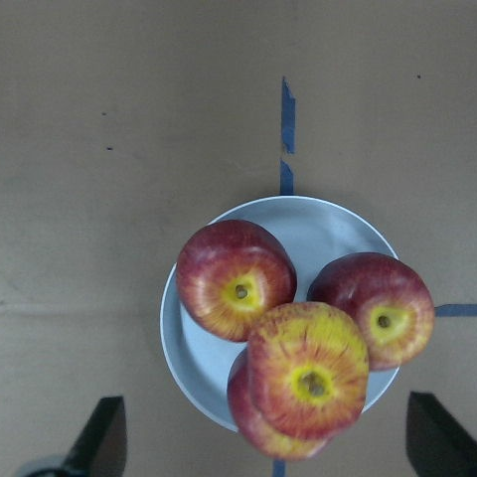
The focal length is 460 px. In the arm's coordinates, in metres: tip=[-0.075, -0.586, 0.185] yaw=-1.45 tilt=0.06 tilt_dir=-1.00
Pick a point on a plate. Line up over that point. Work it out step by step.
Plate: pixel (317, 231)
Where the gripper would land: (245, 339)
Error right in the picture ≈ 0.060 m
Error up in the picture ≈ 0.050 m
Picture right, in the arm's axes = (cos(yaw), sin(yaw)) = (cos(-1.45), sin(-1.45)) = (0.121, -0.993)
Picture up, in the arm's axes = (-sin(yaw), cos(yaw)) = (0.993, 0.121)
Move = error right · picture right + error up · picture up = 0.060 · (0.121, -0.993) + 0.050 · (0.993, 0.121) = (0.057, -0.054) m
Target = tip + move = (-0.075, -0.586) + (0.057, -0.054) = (-0.018, -0.640) m
Length of the move = √(0.057² + (-0.054)²) = 0.079 m
Lined up to begin with (within 0.02 m)? 0.079 ≥ 0.02, so no
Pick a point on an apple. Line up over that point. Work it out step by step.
Apple: pixel (381, 292)
Where the gripper would land: (245, 339)
Error right in the picture ≈ 0.085 m
Error up in the picture ≈ 0.016 m
Picture right, in the arm's axes = (cos(yaw), sin(yaw)) = (cos(-1.45), sin(-1.45)) = (0.121, -0.993)
Picture up, in the arm's axes = (-sin(yaw), cos(yaw)) = (0.993, 0.121)
Move = error right · picture right + error up · picture up = 0.085 · (0.121, -0.993) + 0.016 · (0.993, 0.121) = (0.026, -0.082) m
Target = tip + move = (-0.075, -0.586) + (0.026, -0.082) = (-0.049, -0.668) m
Length of the move = √(0.026² + (-0.082)²) = 0.086 m
Lined up to begin with (within 0.02 m)? 0.086 ≥ 0.02, so no
